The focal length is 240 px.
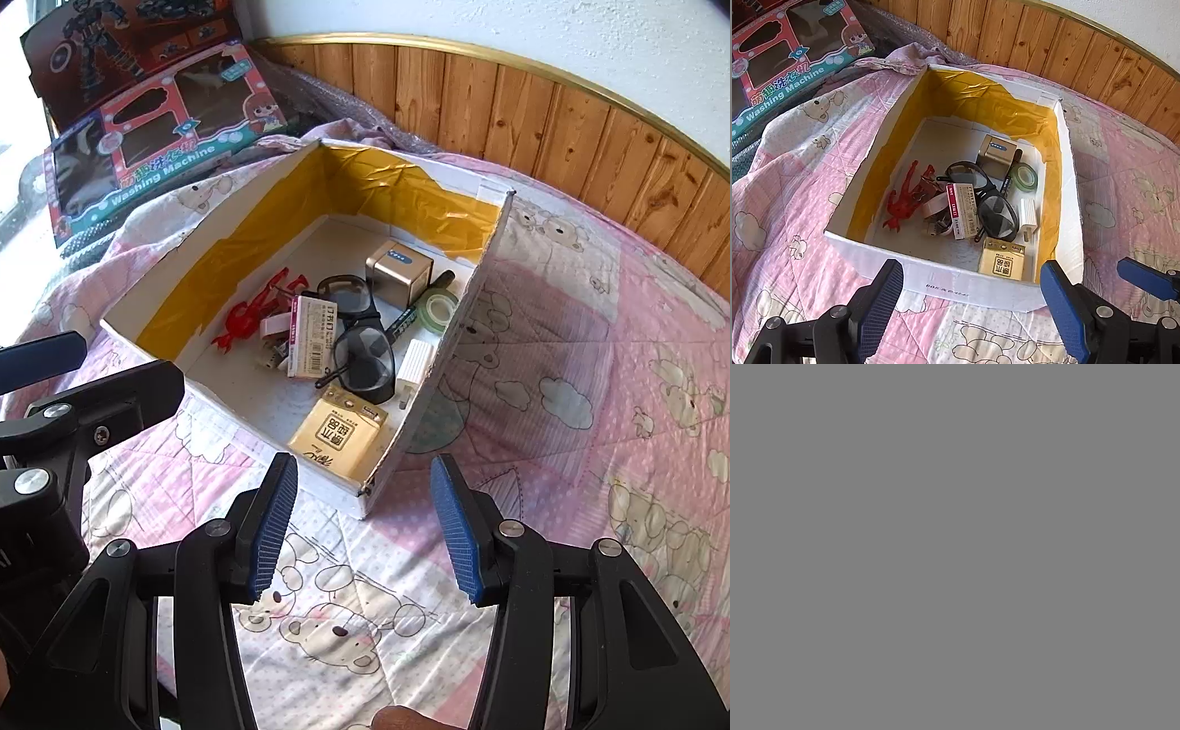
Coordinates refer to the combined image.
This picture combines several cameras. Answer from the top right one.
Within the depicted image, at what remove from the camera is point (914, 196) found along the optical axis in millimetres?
333

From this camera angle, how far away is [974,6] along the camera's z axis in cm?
49.5

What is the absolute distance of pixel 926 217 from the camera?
0.316 m

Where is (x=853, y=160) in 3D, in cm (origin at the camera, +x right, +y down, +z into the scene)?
(-17.3, -3.7, 37.9)

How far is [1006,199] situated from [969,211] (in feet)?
0.219

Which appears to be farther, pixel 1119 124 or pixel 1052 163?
pixel 1119 124

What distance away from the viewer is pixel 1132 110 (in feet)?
1.812

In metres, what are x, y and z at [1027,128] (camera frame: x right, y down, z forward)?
(0.128, -0.097, 0.416)

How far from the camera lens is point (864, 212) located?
257 mm

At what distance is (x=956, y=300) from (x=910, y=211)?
0.431 feet

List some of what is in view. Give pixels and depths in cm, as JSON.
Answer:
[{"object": "bed", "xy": [775, 177], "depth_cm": 31.4}, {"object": "box", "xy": [877, 252], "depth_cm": 17.3}]

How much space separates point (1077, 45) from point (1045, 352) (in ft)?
2.146

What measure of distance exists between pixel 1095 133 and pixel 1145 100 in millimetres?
238

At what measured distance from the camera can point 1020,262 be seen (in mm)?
277

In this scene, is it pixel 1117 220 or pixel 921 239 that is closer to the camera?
pixel 921 239

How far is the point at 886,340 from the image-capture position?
22.5 centimetres

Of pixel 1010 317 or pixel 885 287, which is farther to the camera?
pixel 1010 317

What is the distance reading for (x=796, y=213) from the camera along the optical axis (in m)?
0.306
